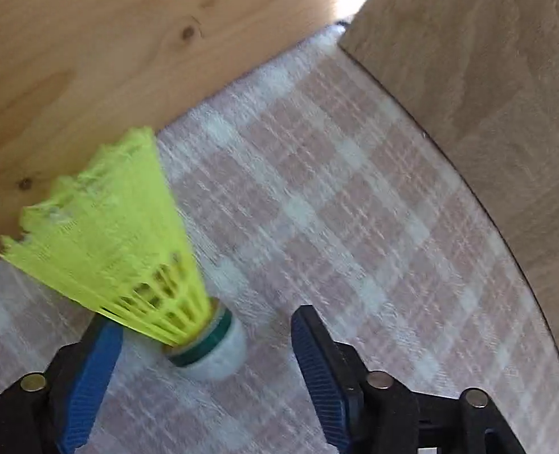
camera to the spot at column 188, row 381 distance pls ~4.3 in
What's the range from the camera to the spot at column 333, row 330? ~5.2 in
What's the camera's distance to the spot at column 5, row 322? ~3.7 in
